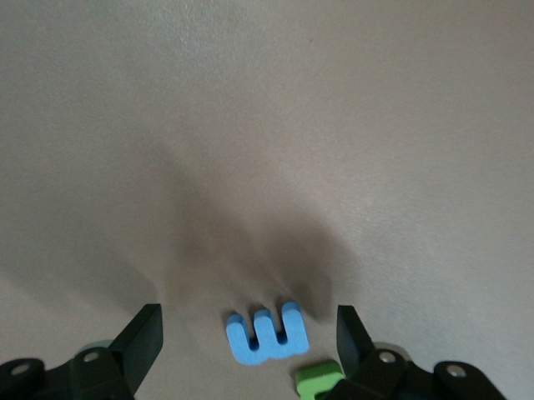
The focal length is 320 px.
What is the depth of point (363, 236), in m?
0.149
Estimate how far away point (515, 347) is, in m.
0.163
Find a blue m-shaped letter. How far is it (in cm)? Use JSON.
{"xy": [267, 337], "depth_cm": 15.2}
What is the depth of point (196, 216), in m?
0.145
